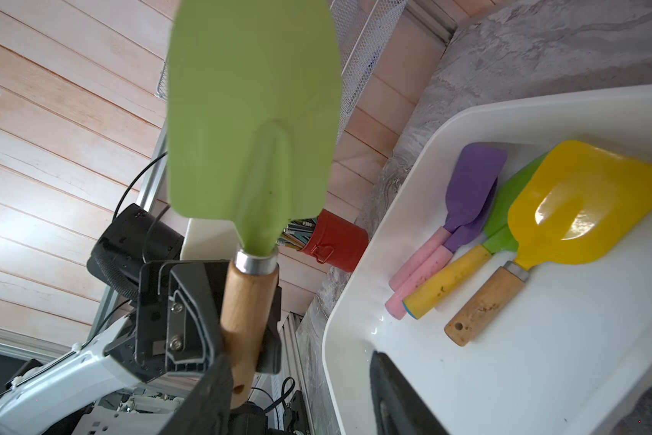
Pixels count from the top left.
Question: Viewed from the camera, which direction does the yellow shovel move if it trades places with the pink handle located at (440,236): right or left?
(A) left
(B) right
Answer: (A)

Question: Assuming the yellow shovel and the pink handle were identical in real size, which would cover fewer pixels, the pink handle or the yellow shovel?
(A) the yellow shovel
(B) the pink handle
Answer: (B)

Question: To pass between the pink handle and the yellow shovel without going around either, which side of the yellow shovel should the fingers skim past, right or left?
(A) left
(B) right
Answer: (A)

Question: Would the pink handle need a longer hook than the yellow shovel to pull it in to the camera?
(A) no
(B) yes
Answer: (B)

